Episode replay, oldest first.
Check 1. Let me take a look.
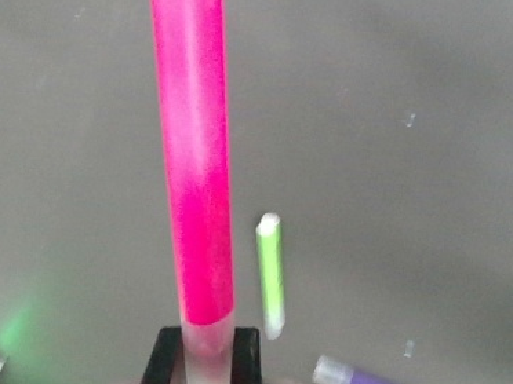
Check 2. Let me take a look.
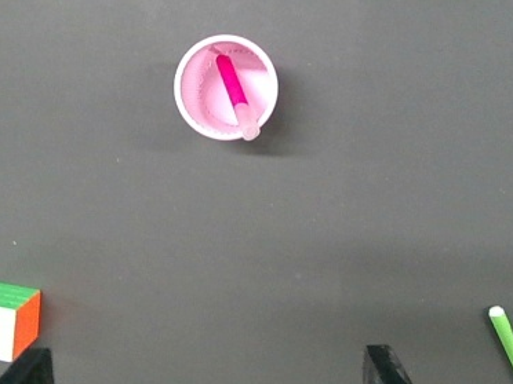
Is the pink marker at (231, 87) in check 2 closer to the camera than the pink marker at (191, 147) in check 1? No.
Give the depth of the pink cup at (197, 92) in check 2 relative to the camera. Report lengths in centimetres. 52.4 centimetres.
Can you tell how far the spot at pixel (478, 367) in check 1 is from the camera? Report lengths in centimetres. 50.9 centimetres.
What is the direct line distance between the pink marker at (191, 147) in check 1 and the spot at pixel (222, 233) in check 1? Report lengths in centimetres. 2.5 centimetres.
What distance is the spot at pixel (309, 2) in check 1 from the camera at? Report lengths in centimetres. 33.6 centimetres.
